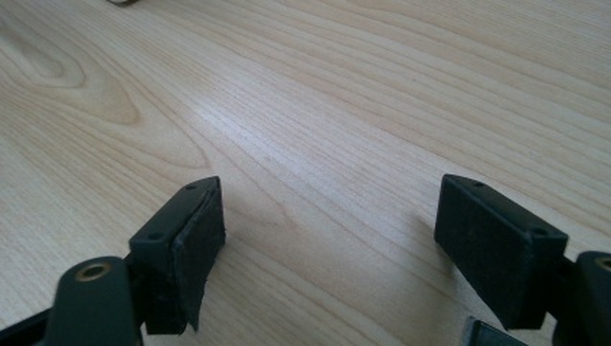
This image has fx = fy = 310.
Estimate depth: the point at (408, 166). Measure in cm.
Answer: About 11.9 cm from the camera.
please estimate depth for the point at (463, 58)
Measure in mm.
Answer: Somewhere near 149 mm.
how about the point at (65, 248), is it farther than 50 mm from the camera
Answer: yes
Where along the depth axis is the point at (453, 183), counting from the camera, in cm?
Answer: Somewhere near 8.1 cm.
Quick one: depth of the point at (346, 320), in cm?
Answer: The camera is 9.3 cm from the point at (346, 320).
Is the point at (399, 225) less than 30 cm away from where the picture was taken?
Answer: yes
